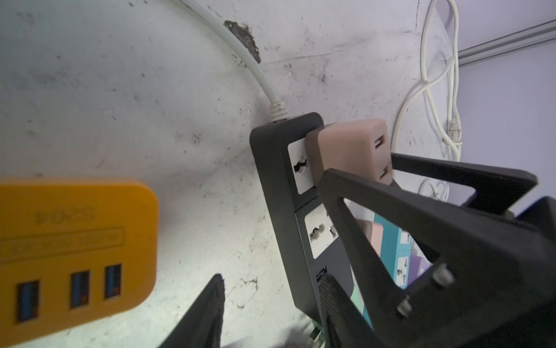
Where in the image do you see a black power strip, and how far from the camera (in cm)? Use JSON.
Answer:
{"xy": [273, 169], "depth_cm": 13.7}

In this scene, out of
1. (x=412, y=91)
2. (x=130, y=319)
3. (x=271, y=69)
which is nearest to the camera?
(x=130, y=319)

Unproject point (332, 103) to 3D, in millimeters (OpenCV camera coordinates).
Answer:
(57, -69, 209)

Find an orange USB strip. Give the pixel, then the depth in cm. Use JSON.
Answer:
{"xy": [71, 243], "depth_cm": 7.1}

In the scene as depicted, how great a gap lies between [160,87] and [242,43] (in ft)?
0.215

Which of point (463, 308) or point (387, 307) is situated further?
point (387, 307)

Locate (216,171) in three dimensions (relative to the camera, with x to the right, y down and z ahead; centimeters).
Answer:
(-4.1, -0.2, 13.5)

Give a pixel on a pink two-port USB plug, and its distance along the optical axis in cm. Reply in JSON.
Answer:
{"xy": [351, 151], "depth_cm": 11.4}

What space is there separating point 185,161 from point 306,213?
0.286ft

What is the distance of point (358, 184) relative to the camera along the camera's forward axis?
97 millimetres

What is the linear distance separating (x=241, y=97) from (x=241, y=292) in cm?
13.3

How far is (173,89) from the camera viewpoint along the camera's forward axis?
0.382ft

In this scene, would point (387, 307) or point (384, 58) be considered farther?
point (384, 58)

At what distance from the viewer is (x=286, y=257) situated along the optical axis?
165mm

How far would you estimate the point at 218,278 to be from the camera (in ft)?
0.300

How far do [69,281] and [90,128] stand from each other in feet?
0.206

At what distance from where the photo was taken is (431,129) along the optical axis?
0.418 metres

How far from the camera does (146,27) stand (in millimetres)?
107

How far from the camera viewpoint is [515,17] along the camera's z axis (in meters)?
0.445

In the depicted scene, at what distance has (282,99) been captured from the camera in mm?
167
